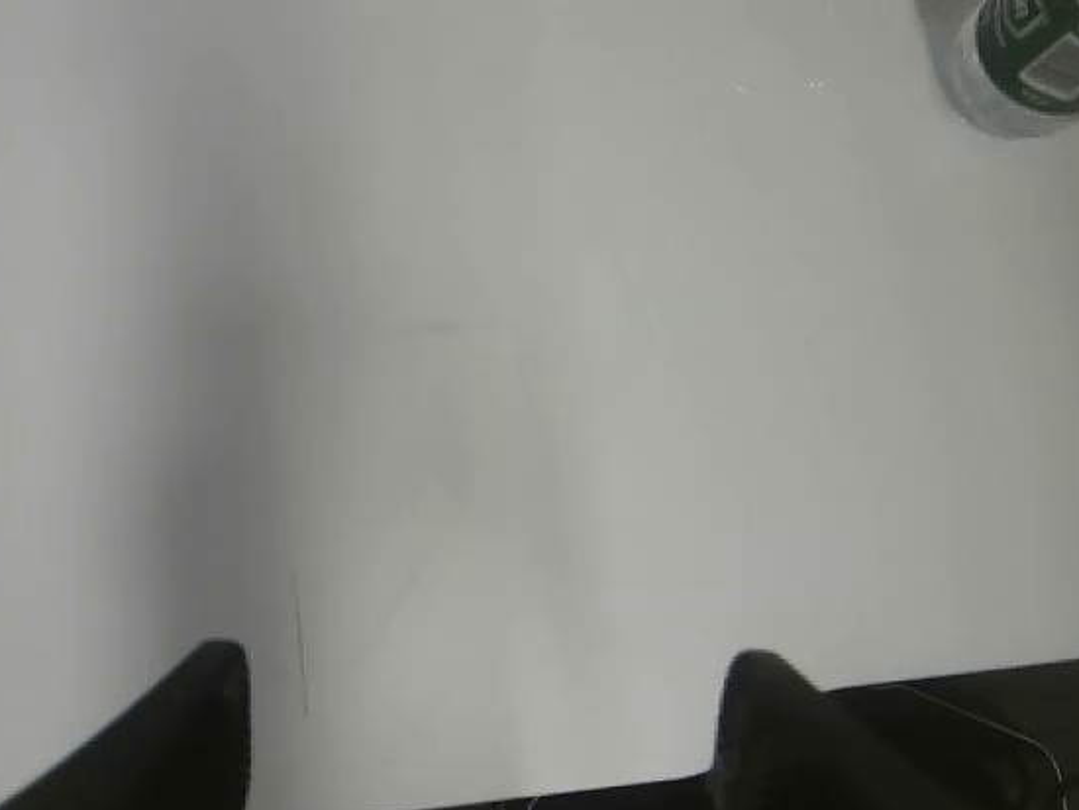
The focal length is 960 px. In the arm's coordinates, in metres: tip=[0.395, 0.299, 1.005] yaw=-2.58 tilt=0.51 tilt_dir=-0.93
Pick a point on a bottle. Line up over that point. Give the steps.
Bottle: at (1027, 57)
Where the gripper would land: (513, 618)
Gap right in the image: about 0.173 m
Gap up in the image: about 0.188 m
Image right, in the arm's axes = (cos(yaw), sin(yaw)) = (cos(-2.58), sin(-2.58)) = (-0.846, -0.533)
Image up, in the arm's axes = (-sin(yaw), cos(yaw)) = (0.533, -0.846)
Move = gap right * image right + gap up * image up = 0.173 * (-0.846, -0.533) + 0.188 * (0.533, -0.846) = (-0.046, -0.251) m
Goal = tip + move = (0.395, 0.299) + (-0.046, -0.251) = (0.349, 0.048) m
Distance to move = sqrt((-0.046)^2 + (-0.251)^2) = 0.255 m
Lined up before moving (within 0.02 m)? 0.255 >= 0.02, so no
